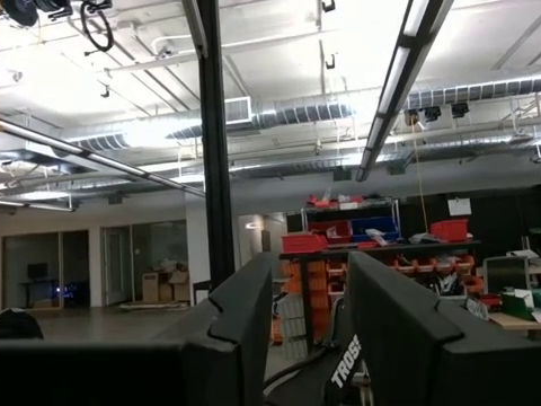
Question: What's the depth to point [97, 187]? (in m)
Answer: The estimated depth of point [97, 187] from the camera is 5.33 m.

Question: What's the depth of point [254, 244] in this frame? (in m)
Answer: The distance between the camera and point [254, 244] comes out to 5.30 m.

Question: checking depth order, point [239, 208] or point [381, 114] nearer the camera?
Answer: Out of point [239, 208] and point [381, 114], closest to the camera is point [381, 114].

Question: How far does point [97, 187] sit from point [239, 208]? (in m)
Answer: Going straight from point [239, 208] to point [97, 187] covers 2.12 m.

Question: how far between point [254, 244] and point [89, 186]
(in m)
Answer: distance from point [254, 244] to point [89, 186] is roughly 2.55 m

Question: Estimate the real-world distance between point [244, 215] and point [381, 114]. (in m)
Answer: From point [244, 215] to point [381, 114] it is 2.79 m.

